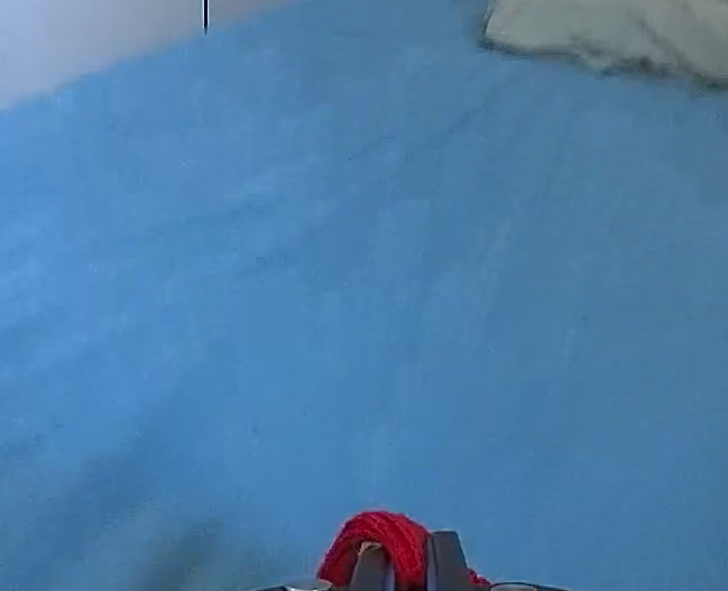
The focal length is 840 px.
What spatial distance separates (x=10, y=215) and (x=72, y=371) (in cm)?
16.3

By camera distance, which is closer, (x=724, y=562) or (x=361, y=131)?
(x=724, y=562)

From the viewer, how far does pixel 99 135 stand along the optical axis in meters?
0.564

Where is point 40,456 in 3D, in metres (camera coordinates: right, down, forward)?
(-0.119, 0.057, 0.286)

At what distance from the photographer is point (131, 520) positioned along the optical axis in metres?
0.265

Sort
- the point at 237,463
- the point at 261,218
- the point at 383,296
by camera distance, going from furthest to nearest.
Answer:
the point at 261,218 → the point at 383,296 → the point at 237,463

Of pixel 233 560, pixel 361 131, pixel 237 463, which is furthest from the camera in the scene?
pixel 361 131

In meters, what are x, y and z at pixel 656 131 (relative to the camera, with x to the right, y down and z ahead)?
(0.260, -0.151, 0.712)

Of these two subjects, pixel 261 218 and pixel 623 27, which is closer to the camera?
pixel 261 218

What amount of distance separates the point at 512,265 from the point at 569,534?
0.658ft

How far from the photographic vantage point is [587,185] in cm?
56.7

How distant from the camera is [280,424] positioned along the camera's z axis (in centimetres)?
31.6

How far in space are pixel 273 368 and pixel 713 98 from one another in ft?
2.343

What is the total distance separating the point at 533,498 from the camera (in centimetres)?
28.7

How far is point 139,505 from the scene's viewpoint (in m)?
0.272

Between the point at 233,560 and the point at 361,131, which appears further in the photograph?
the point at 361,131

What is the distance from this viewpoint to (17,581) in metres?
0.236

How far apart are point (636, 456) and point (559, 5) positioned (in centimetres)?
78.0

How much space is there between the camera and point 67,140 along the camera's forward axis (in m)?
0.549

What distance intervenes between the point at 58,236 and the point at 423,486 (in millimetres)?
256

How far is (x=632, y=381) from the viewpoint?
35.6 cm

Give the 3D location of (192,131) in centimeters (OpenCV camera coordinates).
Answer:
(-12.3, -11.8, 58.6)

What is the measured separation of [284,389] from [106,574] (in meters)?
0.115
